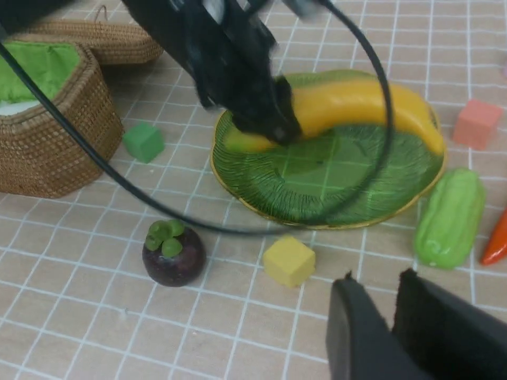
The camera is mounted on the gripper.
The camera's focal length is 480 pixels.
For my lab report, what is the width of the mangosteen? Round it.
6 cm.
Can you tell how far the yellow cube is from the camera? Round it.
45 cm.
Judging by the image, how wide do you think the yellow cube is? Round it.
5 cm.
